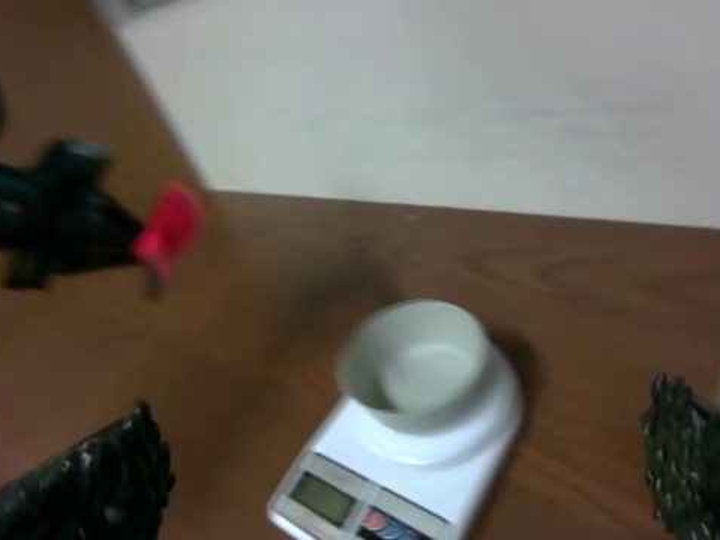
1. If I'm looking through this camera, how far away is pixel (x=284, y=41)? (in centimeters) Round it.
69 cm
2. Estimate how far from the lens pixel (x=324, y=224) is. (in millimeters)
803 mm
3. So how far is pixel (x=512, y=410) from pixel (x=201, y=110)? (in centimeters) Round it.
80 cm
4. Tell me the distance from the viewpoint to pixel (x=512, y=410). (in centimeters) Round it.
38 cm
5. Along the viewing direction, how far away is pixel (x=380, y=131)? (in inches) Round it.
27 in
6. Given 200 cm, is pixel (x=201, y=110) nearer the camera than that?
yes
